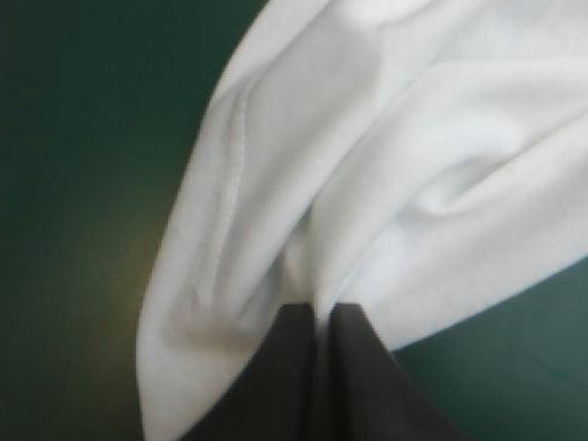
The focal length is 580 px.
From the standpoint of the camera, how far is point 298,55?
136 millimetres

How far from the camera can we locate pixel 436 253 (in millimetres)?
132

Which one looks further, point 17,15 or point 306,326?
point 17,15

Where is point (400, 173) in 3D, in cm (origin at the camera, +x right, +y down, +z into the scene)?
(2.3, -1.0, 12.7)

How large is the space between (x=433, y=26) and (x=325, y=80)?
28mm

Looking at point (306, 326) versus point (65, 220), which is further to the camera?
point (65, 220)

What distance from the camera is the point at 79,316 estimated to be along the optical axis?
0.148m

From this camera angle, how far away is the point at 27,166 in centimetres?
15.5

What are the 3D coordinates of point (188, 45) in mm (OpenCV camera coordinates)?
(-28, -46, 152)

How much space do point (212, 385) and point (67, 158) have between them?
0.070 meters

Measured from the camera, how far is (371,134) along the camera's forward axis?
0.432 feet

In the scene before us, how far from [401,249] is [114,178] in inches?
2.95

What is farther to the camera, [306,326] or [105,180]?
[105,180]

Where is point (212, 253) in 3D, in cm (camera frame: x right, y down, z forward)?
(-1.9, 0.8, 13.6)

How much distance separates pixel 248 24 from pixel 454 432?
0.114 m

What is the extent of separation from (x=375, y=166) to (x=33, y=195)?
8.9cm

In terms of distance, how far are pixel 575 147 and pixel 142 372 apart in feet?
0.362

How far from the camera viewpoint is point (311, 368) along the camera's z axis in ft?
0.337

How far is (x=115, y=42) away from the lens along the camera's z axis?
0.509ft

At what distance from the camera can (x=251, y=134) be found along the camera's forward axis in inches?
5.42

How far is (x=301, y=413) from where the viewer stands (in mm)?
87
